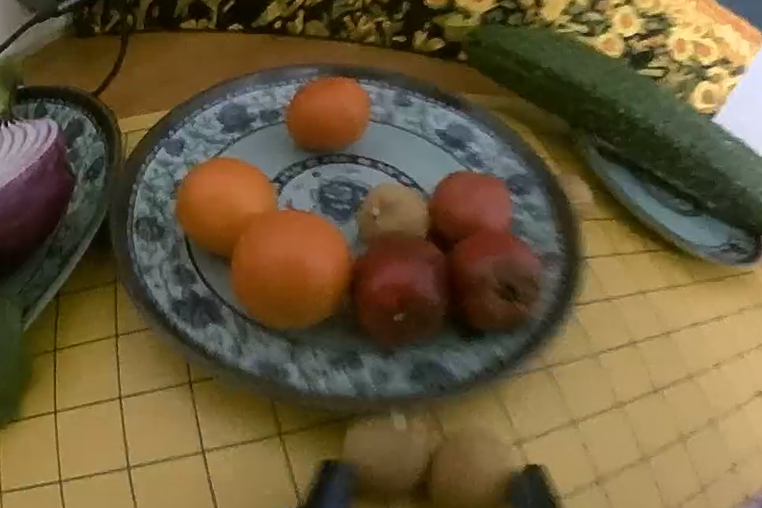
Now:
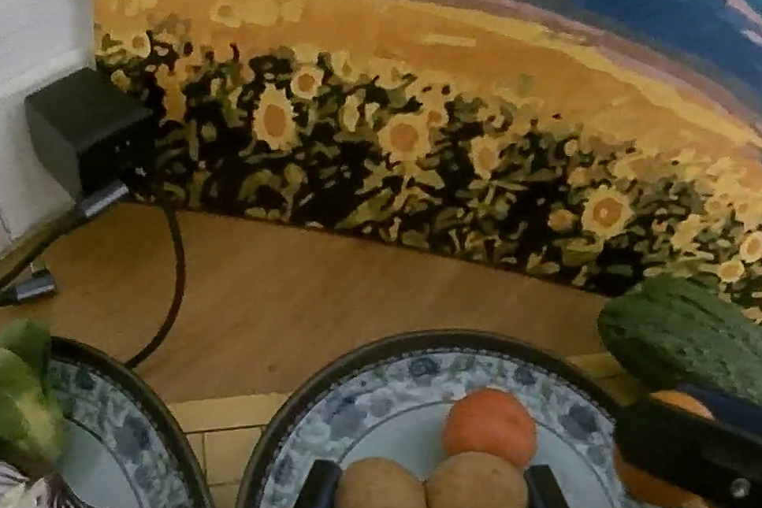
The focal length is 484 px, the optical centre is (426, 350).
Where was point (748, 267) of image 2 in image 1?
[627, 42]
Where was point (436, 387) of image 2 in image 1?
hidden
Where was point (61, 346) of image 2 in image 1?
[25, 94]
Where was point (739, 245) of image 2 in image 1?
[611, 18]
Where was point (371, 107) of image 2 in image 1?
out of view
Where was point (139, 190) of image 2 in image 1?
[98, 17]
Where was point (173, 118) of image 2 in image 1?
out of view
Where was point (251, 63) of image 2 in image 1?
out of view
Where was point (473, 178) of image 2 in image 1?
out of view
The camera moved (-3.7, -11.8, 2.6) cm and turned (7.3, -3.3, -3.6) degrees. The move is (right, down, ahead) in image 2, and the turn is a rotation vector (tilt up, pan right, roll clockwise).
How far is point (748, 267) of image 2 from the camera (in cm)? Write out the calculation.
In image 1: (627, 42)
Lens distortion: too large to triangulate
Depth ~ 25.4 cm
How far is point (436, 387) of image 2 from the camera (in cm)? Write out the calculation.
In image 1: hidden, so can't triangulate
Depth ~ 19.3 cm
